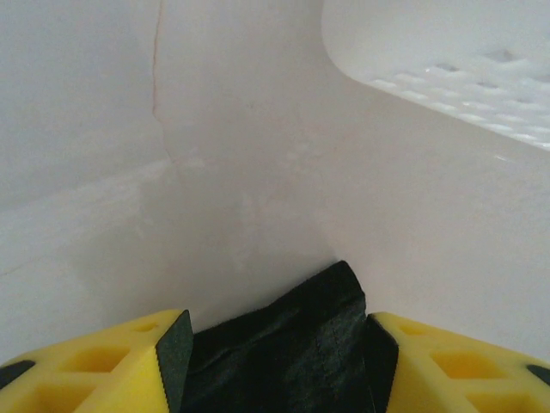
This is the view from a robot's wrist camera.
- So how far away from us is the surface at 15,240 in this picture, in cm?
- 9.4 cm.
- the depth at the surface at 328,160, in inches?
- 4.6 in.
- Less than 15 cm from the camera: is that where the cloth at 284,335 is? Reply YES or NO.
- YES.
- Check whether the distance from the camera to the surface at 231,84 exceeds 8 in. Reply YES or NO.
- NO.
